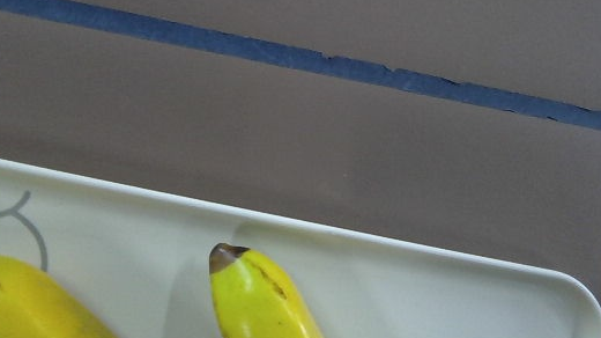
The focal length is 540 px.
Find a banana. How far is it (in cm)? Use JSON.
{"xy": [267, 327], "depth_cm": 19.7}
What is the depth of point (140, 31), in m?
0.230
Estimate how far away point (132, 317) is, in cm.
21.7
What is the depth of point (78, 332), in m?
0.187
